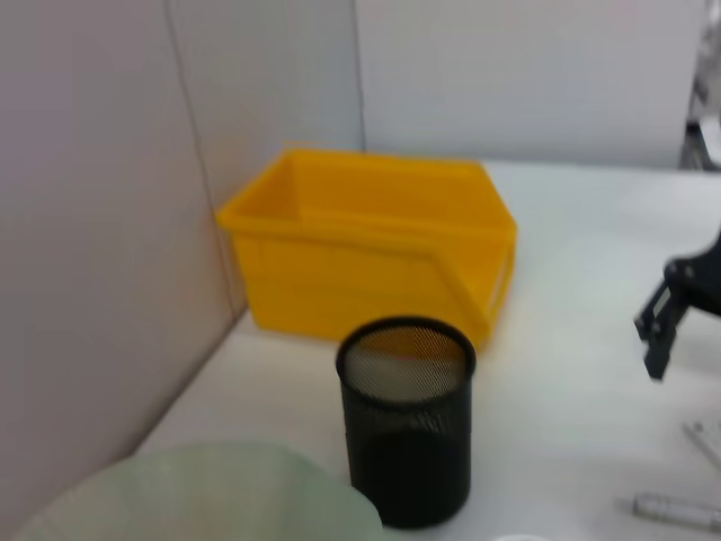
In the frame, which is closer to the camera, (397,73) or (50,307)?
(50,307)

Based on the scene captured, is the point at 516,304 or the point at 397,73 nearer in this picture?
the point at 516,304

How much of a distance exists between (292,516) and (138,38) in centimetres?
33.2

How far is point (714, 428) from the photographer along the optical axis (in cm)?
45.4

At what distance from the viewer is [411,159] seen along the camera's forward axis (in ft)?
1.991

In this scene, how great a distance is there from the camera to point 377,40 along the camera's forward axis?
2.868 feet

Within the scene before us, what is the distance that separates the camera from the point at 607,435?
0.458 meters

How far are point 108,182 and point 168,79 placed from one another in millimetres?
102

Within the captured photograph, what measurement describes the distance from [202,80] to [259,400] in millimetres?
261

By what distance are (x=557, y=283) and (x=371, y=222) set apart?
0.585ft

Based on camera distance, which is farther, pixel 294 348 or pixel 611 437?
pixel 294 348

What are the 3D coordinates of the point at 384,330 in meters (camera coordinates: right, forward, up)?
(0.020, 0.426, -0.036)

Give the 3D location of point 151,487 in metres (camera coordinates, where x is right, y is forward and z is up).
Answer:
(-0.120, 0.413, -0.128)

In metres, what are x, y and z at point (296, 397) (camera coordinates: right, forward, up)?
(-0.042, 0.516, -0.093)

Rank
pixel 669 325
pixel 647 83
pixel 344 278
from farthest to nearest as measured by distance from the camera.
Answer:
pixel 647 83, pixel 344 278, pixel 669 325

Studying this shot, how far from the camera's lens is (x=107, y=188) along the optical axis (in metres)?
0.460

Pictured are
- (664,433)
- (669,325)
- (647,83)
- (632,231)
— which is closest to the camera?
(669,325)

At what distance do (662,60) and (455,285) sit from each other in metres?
0.473

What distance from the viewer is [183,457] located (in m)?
0.418

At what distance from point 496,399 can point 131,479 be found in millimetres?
251

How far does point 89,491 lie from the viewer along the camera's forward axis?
0.396 m

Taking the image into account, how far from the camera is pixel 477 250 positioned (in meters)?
0.611

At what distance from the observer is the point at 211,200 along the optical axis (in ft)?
1.921
